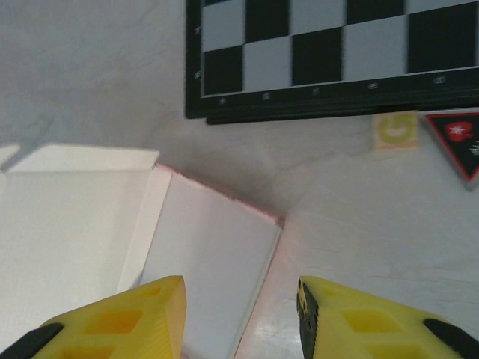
How much should the end effector move right or left, up or down, and forward or back to get to the chequered board located at <263, 45>? Use m.
Answer: right: 0.020 / up: 0.066 / forward: 0.195
What's the distance between the gripper's fingertips and the small pale block located at <397, 129>? Use m. Just the number.
Answer: 0.194
What advance is still needed to bring the fingertips level with the paper box located at <99, 222>? Use m. Just the number.
Answer: 0.147
Am I to the right of the paper box located at <99, 222>, meaning I should slide left? Answer yes or no.
Answer: yes
